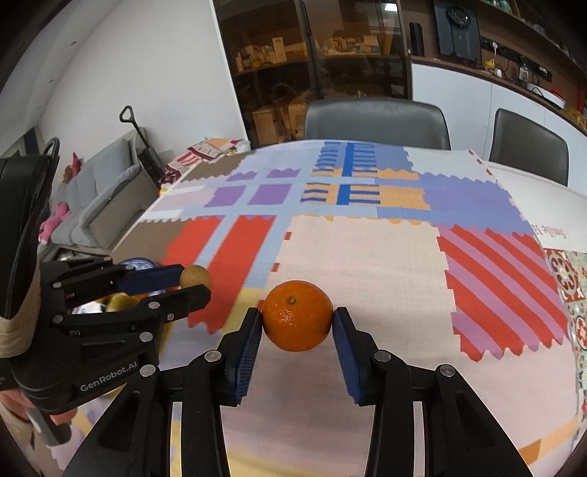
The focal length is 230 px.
### How far away does point (x=235, y=301) sit from the point where this was shot?
22.1 cm

### how far is point (x=277, y=163) from point (x=162, y=146) in real life
171.4 cm

### Distance of the patchwork tablecloth at (x=367, y=264) from the lens?
22.6 cm

### distance camera point (x=256, y=260)
25.7 cm

### Estimate the camera's range to point (x=240, y=249).
27.4 cm

### Please verify whether the lens is less than 20 cm from point (x=277, y=163).
no

### Is point (x=296, y=447) or point (x=162, y=146) the nearer one?
point (x=296, y=447)

### So how far away from us is point (x=262, y=437) in this picture?
12.7 cm

